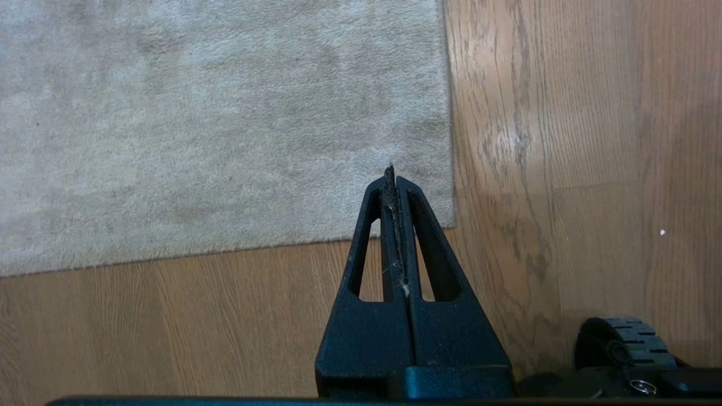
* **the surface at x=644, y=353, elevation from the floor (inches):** 4.8
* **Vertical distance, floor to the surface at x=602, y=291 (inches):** 0.0
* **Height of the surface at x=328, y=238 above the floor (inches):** 0.7
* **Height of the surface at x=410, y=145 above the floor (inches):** 0.6
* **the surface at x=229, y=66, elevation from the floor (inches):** 0.6
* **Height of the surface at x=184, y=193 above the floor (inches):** 0.7
